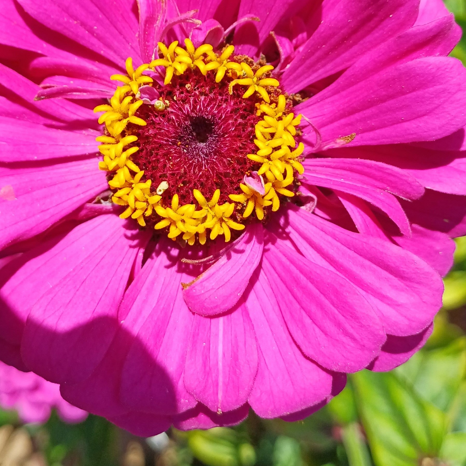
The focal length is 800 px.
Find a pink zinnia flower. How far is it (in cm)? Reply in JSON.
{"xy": [203, 146], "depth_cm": 12.8}
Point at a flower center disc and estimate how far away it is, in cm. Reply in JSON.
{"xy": [199, 143], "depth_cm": 12.8}
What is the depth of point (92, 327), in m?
0.121
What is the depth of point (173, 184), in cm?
12.7
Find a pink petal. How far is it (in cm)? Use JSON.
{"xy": [397, 104], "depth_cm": 11.5}
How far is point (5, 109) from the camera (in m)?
0.126
